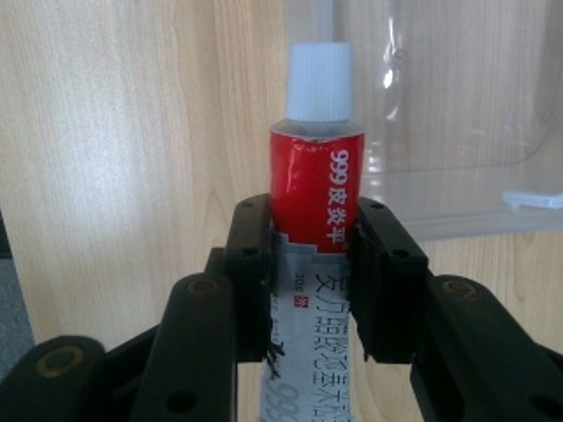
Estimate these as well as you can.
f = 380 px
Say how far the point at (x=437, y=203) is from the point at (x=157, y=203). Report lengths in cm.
Approx. 18.5 cm.
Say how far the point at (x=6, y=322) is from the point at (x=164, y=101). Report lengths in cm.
Approx. 94.0 cm.
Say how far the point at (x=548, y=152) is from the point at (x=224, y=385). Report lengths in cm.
Approx. 29.3 cm.
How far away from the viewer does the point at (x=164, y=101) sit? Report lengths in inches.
Approx. 8.7 in.
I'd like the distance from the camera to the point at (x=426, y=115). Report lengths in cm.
Approx. 24.5 cm.
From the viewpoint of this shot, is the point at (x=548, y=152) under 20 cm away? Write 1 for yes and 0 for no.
0
